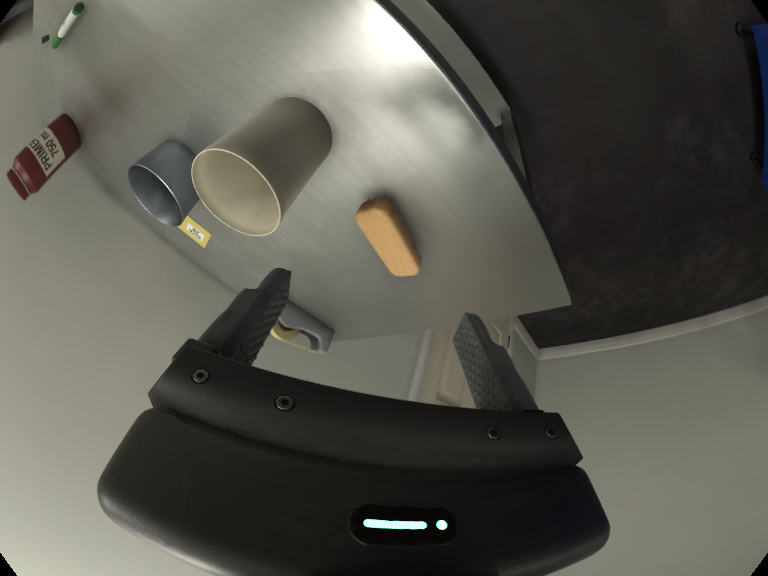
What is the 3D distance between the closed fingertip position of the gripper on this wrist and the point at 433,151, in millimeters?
142

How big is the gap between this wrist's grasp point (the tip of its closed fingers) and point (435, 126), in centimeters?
14.7

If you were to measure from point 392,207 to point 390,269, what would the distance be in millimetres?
76

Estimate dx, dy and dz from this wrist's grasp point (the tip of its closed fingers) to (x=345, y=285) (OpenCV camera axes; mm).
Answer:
(-55, -15, 273)

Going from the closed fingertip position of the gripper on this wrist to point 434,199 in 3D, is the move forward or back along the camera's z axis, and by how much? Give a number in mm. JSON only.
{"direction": "forward", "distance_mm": 98}

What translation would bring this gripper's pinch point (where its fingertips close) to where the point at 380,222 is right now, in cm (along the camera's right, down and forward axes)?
(0.1, -7.0, 9.6)

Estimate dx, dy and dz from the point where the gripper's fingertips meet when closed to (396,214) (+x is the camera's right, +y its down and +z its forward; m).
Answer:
(0.016, -0.079, 0.101)

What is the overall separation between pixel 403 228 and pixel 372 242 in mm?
34

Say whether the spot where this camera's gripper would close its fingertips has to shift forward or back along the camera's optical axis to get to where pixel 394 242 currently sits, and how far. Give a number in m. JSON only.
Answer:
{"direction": "forward", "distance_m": 0.113}

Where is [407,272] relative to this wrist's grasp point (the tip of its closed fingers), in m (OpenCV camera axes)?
(0.029, -0.027, 0.146)

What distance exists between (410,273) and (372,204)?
89mm

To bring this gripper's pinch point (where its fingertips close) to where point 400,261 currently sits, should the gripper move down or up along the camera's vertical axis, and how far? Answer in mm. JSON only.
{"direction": "up", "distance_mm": 38}

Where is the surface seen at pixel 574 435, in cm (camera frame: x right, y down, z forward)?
(138.6, 107.3, 151.8)

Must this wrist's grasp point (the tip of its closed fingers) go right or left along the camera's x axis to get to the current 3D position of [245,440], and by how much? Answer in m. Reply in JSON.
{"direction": "left", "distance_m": 0.023}

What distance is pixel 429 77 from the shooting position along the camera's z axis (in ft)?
0.517

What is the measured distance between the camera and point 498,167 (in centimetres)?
20.2

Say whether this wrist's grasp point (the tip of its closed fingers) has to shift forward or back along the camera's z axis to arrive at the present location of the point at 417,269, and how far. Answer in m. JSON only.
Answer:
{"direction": "forward", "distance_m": 0.138}

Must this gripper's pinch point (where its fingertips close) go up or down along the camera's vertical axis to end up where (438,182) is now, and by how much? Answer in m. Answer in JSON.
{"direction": "up", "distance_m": 0.104}

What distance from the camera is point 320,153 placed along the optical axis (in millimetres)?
208

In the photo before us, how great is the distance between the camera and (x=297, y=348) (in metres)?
0.675
